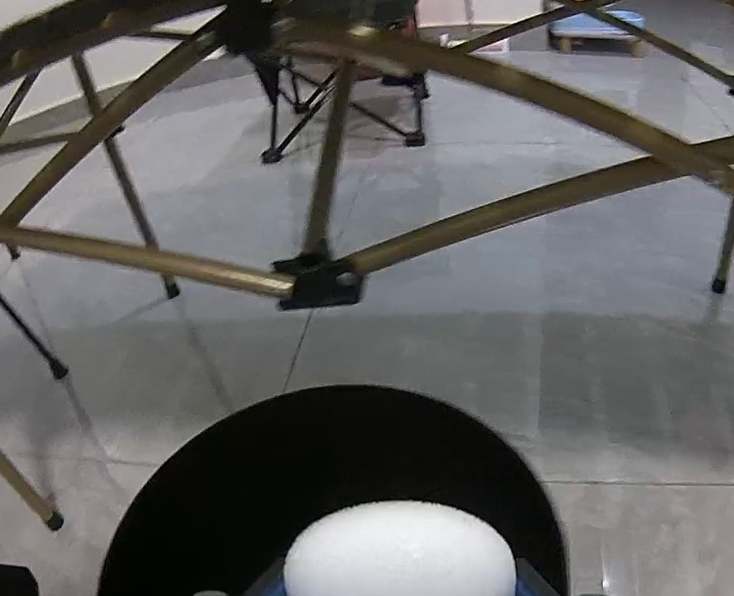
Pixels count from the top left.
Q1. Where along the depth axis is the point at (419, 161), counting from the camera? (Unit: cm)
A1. 113.4 centimeters.

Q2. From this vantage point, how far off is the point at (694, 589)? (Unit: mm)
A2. It's roughly 419 millimeters from the lens.

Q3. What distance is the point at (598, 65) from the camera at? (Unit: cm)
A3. It's 158.0 centimeters away.

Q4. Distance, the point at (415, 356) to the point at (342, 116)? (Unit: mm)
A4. Roughly 376 millimeters in a straight line.

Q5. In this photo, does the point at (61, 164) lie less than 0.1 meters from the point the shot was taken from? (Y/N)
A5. N

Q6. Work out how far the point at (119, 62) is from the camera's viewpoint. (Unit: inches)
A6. About 76.0 inches.

